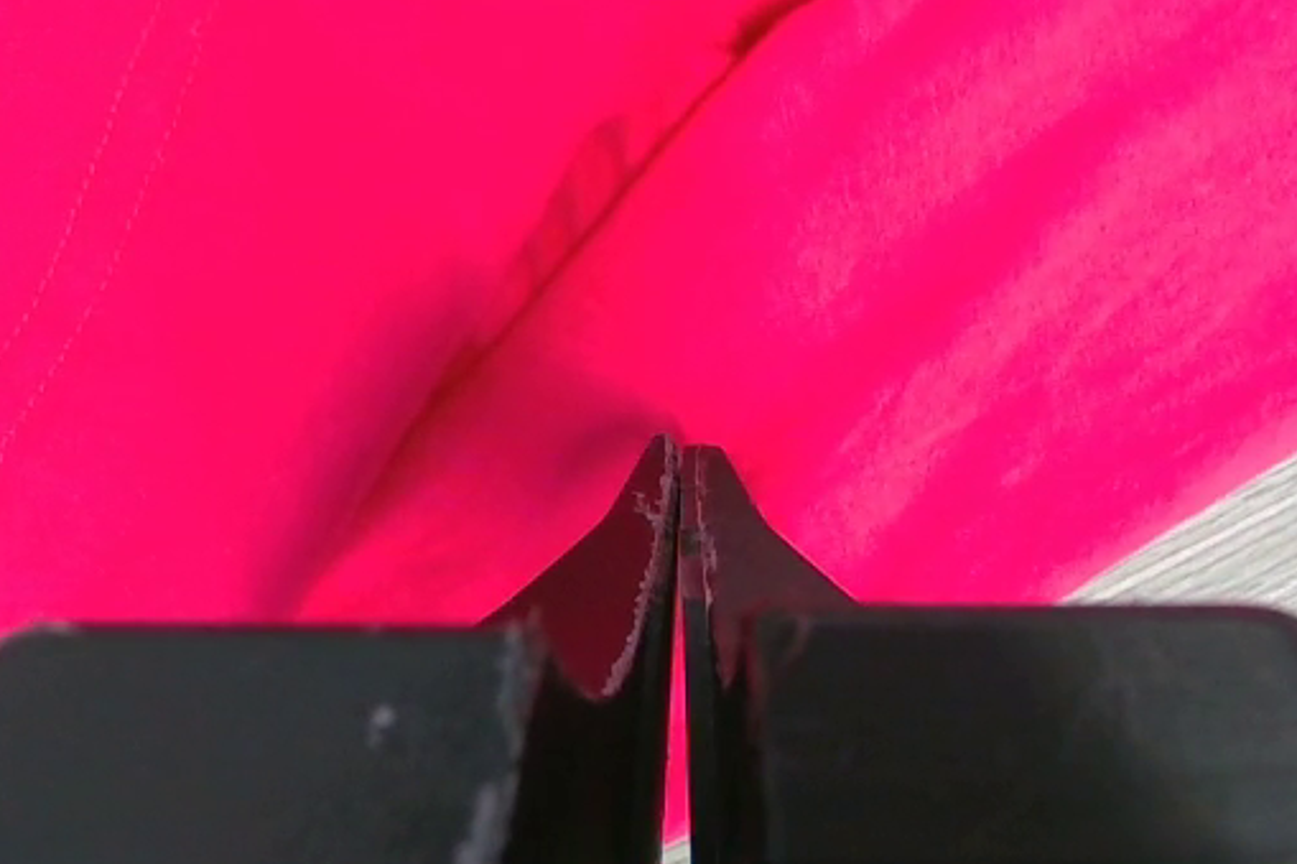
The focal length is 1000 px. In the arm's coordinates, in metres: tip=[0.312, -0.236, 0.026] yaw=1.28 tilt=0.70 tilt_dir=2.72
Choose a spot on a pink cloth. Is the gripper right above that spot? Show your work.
Pink cloth: pixel (979, 126)
Where the gripper would land: (681, 446)
Offset right in the picture ≈ 0.045 m
Offset up in the picture ≈ 0.049 m
Picture right, in the arm's axes = (cos(yaw), sin(yaw)) = (cos(1.28), sin(1.28)) = (0.287, 0.958)
Picture up, in the arm's axes = (-sin(yaw), cos(yaw)) = (-0.958, 0.287)
Move = offset right · picture right + offset up · picture up = 0.045 · (0.287, 0.958) + 0.049 · (-0.958, 0.287) = (-0.034, 0.057) m
Target = tip + move = (0.312, -0.236) + (-0.034, 0.057) = (0.278, -0.179) m
Length of the move = √((-0.034)² + 0.057²) = 0.066 m
Lined up (within 0.02 m)? 0.066 ≥ 0.02, so no
